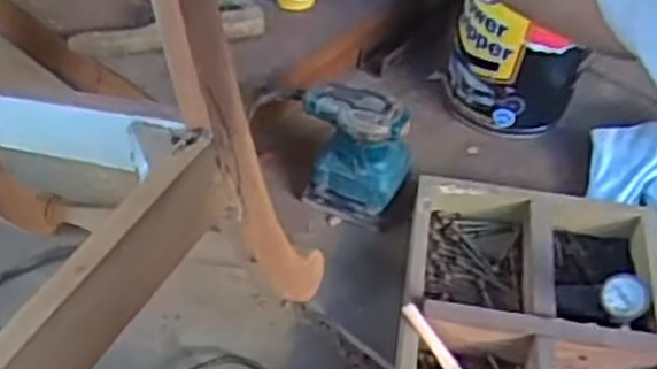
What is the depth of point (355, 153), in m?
0.909
